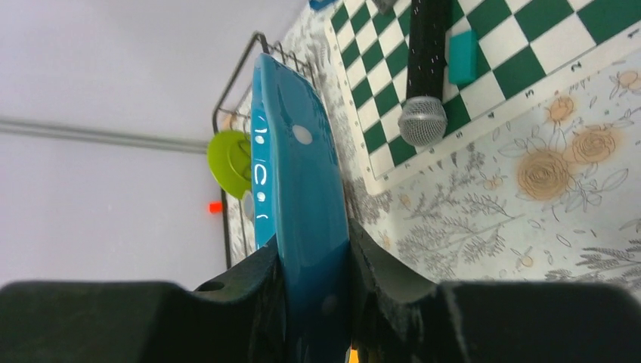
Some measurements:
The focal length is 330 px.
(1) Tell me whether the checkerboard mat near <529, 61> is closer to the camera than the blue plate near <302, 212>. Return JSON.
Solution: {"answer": false}
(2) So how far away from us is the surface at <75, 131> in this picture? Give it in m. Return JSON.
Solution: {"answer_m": 0.822}
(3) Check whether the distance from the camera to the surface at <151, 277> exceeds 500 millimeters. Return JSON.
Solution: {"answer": true}
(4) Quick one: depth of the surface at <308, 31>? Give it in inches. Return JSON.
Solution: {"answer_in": 23.8}
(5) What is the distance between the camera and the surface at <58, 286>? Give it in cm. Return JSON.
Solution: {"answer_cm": 3.4}
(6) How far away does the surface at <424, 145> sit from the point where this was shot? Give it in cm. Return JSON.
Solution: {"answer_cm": 35.8}
